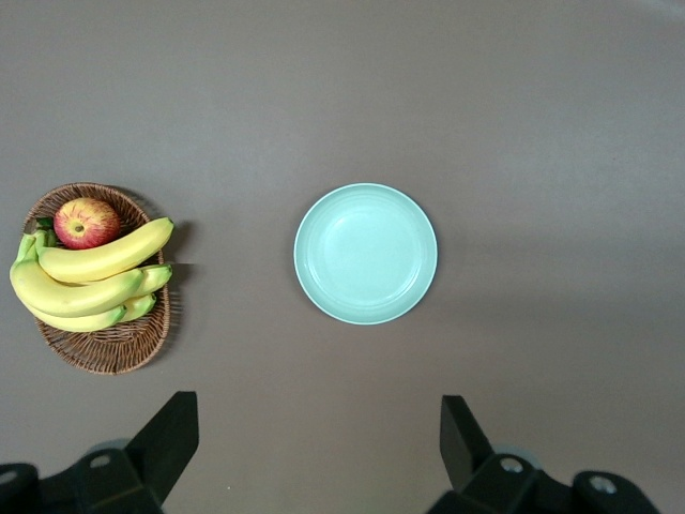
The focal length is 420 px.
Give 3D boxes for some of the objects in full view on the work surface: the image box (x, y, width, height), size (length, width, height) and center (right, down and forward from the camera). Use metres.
turquoise plate: [294, 183, 144, 141]; [0.193, 0.193, 0.020]; [0.032, -0.004, 0.591] m

